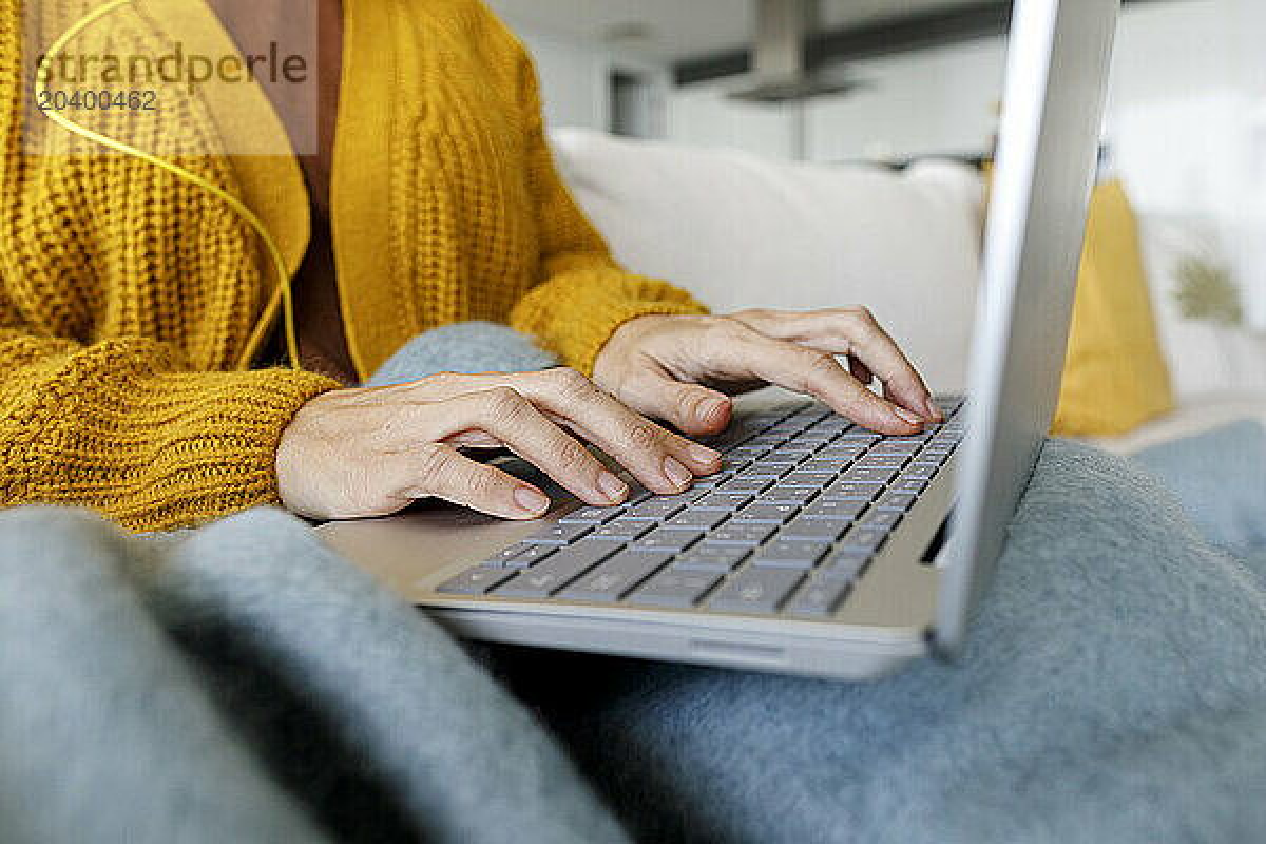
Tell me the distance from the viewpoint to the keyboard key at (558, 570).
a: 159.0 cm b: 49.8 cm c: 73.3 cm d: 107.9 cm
b: 49.8 cm
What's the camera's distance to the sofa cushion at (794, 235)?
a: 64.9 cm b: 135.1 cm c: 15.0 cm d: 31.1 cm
b: 135.1 cm
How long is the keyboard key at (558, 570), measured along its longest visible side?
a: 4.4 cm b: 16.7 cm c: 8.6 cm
a: 4.4 cm
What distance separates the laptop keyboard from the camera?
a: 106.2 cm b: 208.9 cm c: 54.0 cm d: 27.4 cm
c: 54.0 cm
